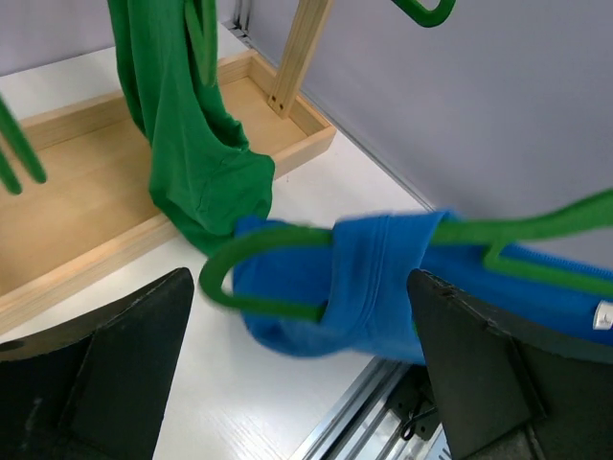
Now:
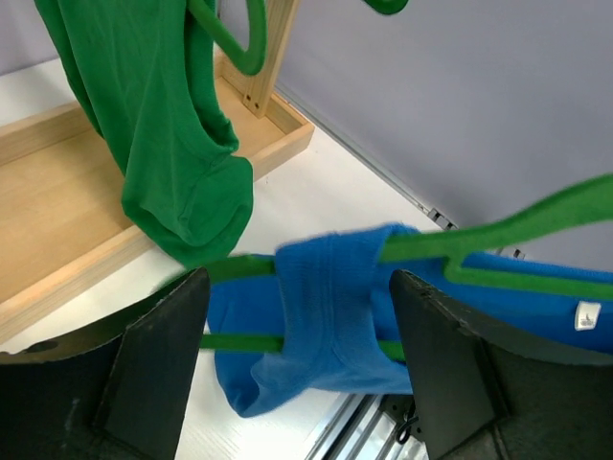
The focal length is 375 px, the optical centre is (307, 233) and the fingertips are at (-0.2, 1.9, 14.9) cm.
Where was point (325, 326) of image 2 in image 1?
[367, 299]
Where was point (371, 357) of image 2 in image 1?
[402, 333]
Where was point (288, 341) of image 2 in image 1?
[329, 311]
